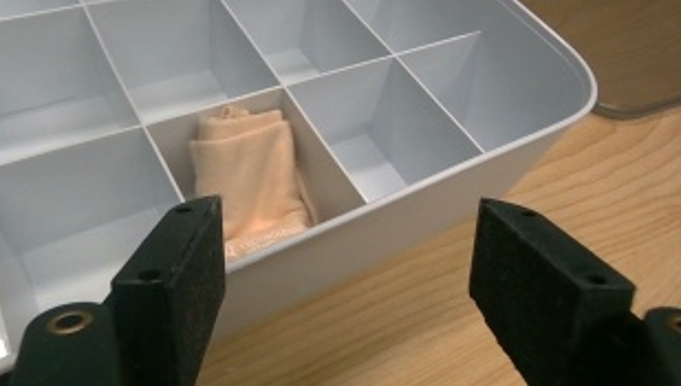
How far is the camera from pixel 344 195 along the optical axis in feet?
0.630

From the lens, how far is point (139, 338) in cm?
6.7

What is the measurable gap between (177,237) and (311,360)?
135 millimetres

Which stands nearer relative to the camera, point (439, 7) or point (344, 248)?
point (344, 248)

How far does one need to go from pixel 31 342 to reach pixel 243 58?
194mm

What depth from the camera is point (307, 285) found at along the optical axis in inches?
7.53

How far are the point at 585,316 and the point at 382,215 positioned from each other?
3.75 inches

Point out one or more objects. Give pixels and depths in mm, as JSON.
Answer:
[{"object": "cloth", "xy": [252, 166], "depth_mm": 190}]

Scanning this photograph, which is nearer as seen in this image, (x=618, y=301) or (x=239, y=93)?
(x=618, y=301)

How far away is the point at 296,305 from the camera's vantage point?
0.211 meters

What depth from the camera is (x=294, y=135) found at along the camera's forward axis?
0.690 ft

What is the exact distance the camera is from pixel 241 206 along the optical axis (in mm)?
191

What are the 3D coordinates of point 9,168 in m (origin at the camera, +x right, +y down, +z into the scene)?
(-0.115, -0.009, 0.157)

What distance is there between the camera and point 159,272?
69 mm

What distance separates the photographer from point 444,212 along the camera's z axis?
0.215m

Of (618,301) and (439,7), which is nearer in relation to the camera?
(618,301)

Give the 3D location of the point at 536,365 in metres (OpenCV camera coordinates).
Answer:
(0.033, 0.029, 0.081)

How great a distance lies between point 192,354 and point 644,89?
0.389m
